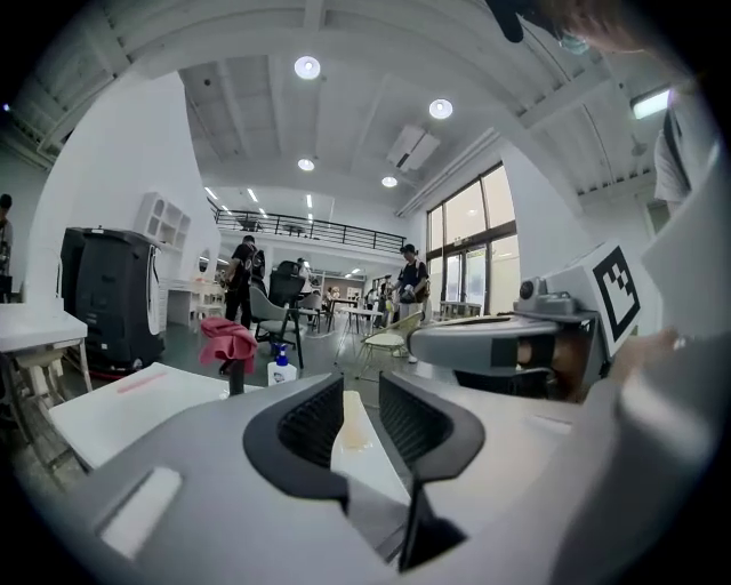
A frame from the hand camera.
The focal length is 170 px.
> Which is farther from the spot the photo was taken from, the spot at pixel (471, 288) or the spot at pixel (350, 421)? Answer in a sentence.
My answer is the spot at pixel (471, 288).
> Is the spot at pixel (497, 246) in front of the spot at pixel (451, 272), as seen from the camera? Answer yes or no.
Yes.
> Camera distance of the spot at pixel (312, 246)? Tell me briefly.
Around 5.88 m.
